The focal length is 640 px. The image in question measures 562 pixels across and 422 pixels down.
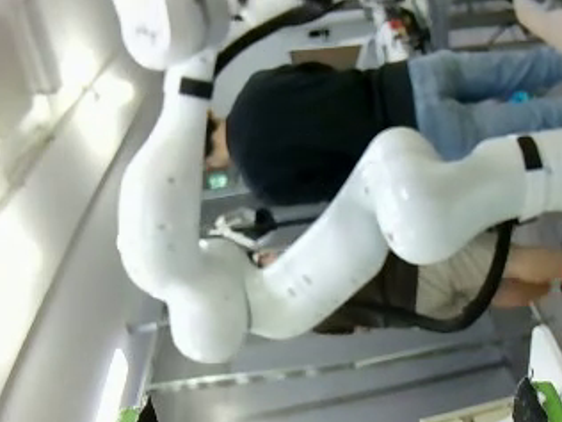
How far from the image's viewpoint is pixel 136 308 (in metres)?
4.044

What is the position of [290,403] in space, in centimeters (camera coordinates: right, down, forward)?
(5.0, 110.6, 366.2)

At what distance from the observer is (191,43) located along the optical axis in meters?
0.741

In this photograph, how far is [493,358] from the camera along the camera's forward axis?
147.02 inches

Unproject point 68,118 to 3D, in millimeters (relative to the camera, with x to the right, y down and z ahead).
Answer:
(-1182, -518, 3485)

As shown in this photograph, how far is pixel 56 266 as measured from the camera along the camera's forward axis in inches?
122.19

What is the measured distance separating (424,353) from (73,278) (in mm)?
2069

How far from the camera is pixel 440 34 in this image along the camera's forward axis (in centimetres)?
206.2

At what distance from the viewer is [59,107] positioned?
3.433 m

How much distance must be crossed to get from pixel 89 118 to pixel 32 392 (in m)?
1.757

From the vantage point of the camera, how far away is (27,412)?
2.598 metres

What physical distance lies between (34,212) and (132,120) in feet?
5.456

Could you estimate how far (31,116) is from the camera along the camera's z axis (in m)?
3.095

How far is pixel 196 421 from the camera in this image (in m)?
3.619

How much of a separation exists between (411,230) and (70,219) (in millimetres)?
2869

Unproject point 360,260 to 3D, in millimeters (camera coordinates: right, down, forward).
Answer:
(103, 65, 851)
